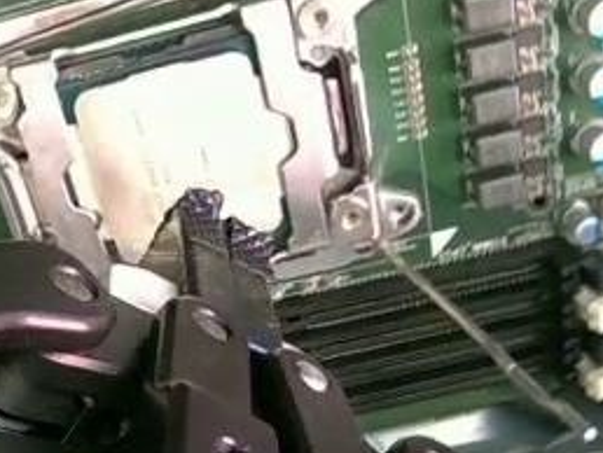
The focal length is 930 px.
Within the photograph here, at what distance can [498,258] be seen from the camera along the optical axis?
9.23 inches

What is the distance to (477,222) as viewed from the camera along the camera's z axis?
231 millimetres

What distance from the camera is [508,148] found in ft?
0.710

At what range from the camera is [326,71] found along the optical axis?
0.207 m

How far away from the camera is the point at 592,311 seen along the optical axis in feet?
0.743

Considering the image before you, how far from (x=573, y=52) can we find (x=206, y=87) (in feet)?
0.261

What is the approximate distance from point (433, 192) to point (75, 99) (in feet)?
0.280

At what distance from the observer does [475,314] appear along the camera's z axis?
0.786ft

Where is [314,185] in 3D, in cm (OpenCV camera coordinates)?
(0.2, -0.9, 21.1)

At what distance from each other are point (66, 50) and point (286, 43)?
0.045m

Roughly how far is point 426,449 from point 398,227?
0.108 m

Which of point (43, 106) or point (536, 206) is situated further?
point (536, 206)

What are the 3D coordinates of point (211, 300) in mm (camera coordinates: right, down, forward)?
(-13, 11, 132)

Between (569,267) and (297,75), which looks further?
(569,267)

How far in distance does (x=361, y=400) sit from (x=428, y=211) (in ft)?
0.177

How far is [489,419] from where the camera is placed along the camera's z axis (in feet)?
0.841

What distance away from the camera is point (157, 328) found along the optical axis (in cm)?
11.6

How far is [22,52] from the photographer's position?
0.192 m

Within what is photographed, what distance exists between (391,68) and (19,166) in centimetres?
8.3

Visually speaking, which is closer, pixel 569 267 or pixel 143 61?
pixel 143 61

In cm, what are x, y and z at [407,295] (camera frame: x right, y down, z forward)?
(2.5, 1.7, 23.4)
